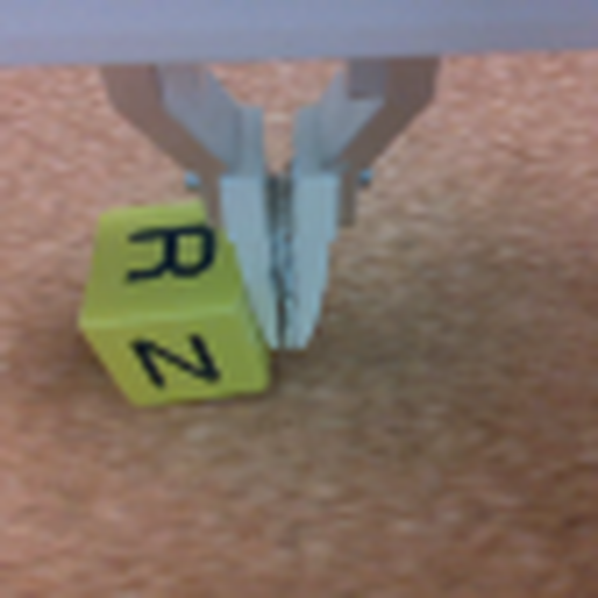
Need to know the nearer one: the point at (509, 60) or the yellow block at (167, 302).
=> The yellow block at (167, 302) is nearer the lens.
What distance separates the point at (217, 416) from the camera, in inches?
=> Somewhere near 7.2 inches.
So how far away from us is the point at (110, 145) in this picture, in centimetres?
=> Estimated at 24.2 centimetres.
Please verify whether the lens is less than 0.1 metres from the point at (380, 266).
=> Nope.
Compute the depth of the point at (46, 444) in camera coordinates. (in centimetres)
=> Somewhere near 18.0 centimetres.
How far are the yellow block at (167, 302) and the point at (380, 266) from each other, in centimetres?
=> It's about 7.5 centimetres.
